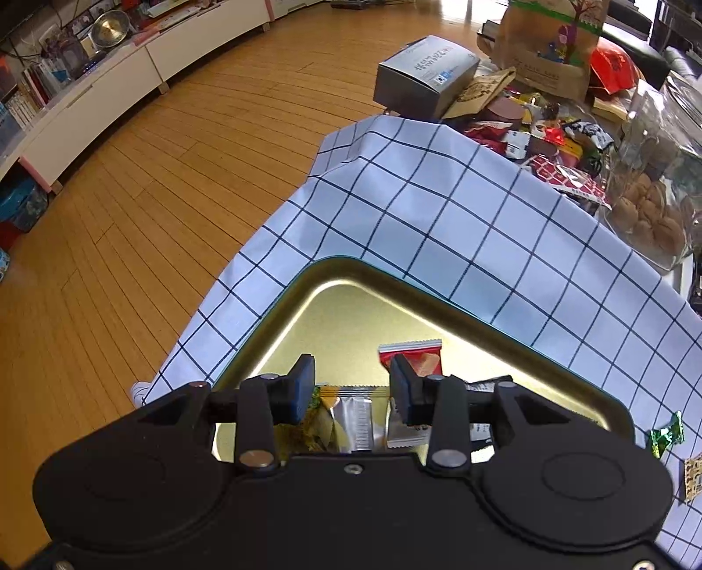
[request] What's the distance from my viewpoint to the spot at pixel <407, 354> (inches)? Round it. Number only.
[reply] 9
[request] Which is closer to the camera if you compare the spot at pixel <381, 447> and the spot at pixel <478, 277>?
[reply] spot at pixel <381, 447>
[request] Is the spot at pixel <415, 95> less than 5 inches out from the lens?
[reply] No
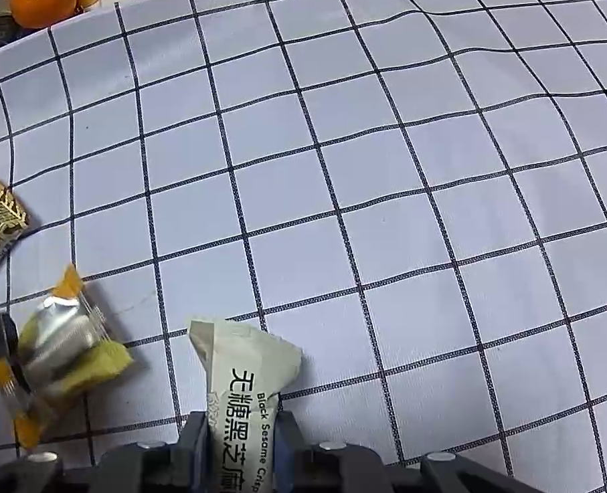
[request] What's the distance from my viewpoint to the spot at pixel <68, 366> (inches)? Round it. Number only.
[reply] 7
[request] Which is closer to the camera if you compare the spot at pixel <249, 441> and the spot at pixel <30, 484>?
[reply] spot at pixel <30, 484>
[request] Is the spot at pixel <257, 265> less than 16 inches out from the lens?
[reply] Yes
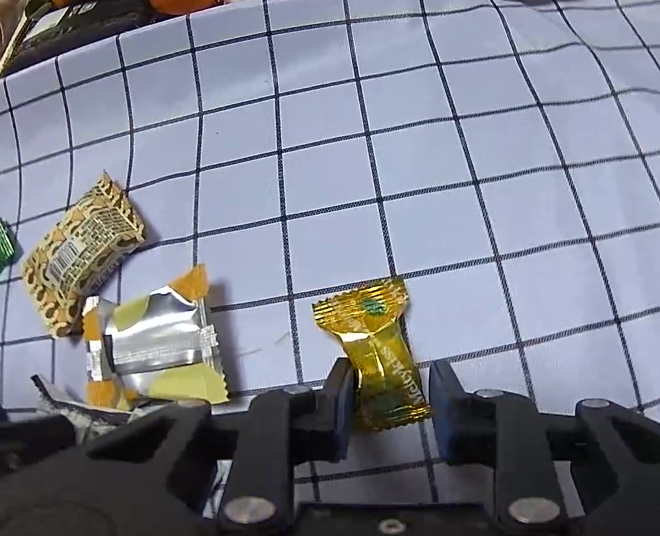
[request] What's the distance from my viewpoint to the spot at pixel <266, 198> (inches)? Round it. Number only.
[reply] 8
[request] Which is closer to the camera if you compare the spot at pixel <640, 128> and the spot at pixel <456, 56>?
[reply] spot at pixel <640, 128>
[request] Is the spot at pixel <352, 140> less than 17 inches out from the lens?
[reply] Yes
